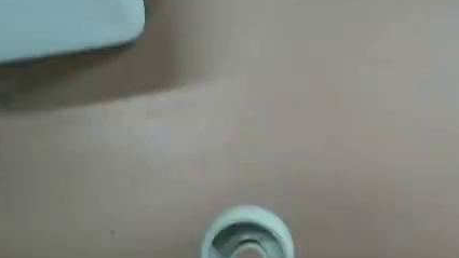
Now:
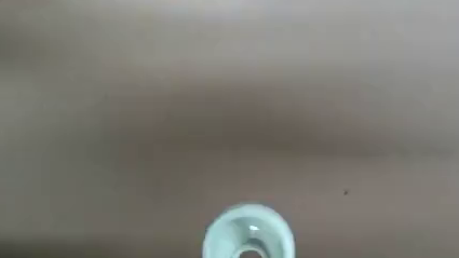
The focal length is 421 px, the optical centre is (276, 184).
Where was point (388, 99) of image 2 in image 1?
[443, 218]
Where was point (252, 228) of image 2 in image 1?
moved
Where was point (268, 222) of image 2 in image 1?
moved
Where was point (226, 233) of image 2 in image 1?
moved
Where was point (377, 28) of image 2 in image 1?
[420, 144]
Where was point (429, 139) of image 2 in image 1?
out of view
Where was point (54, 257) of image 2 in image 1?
out of view
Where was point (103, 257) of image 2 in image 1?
out of view
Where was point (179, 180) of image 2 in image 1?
out of view
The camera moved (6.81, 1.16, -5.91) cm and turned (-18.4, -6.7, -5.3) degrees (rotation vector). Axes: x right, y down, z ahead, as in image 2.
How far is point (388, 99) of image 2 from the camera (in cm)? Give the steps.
Match in image 1: (443, 218)
Lens distortion: small
With the camera's turn undone = (443, 218) rotated by (18.4, 6.7, 5.3) degrees = (510, 98)
Parallax in x = 510 - 388 = 122 px
Pixels from centre = 510 - 276 = 234 px
Depth = (focal length * move right - pixels from centre * move ahead) / parallax = (421 * 6.81 - 234 * (-5.91)) / 122 = (2867.01 - (-1382.94)) / 122 = 4249.95 / 122 = 34.8 cm
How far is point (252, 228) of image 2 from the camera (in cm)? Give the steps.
Match in image 1: it moved, so can't triangulate
Estimated depth ~ 13.7 cm
